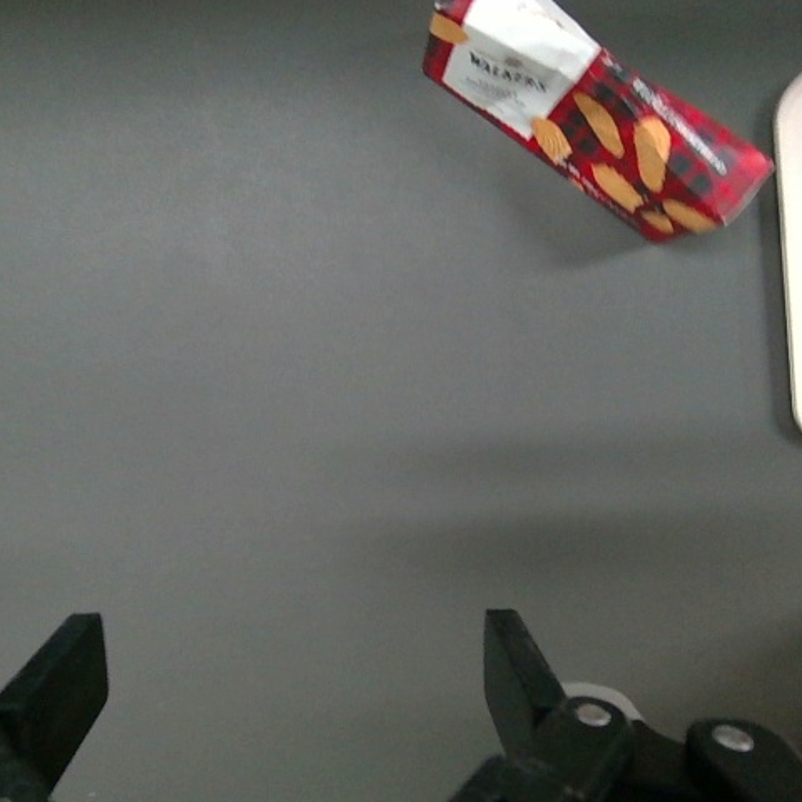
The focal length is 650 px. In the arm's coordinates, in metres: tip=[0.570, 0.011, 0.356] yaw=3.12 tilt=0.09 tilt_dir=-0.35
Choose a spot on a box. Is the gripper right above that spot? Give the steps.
Box: pixel (598, 122)
Spot straight below the gripper: (357, 415)
Offset right in the image ≈ 0.152 m
Offset up in the image ≈ 0.191 m
Image right, in the arm's axes = (cos(yaw), sin(yaw)) = (cos(3.12), sin(3.12)) = (-1.000, 0.022)
Image up, in the arm's axes = (-sin(yaw), cos(yaw)) = (-0.022, -1.000)
Move = offset right × image right + offset up × image up = 0.152 × (-1.000, 0.022) + 0.191 × (-0.022, -1.000) = (-0.156, -0.188) m
Goal = tip + move = (0.570, 0.011) + (-0.156, -0.188) = (0.414, -0.177) m
Distance to move = √((-0.156)² + (-0.188)²) = 0.244 m
Lined up (within 0.02 m)? 0.244 ≥ 0.02, so no
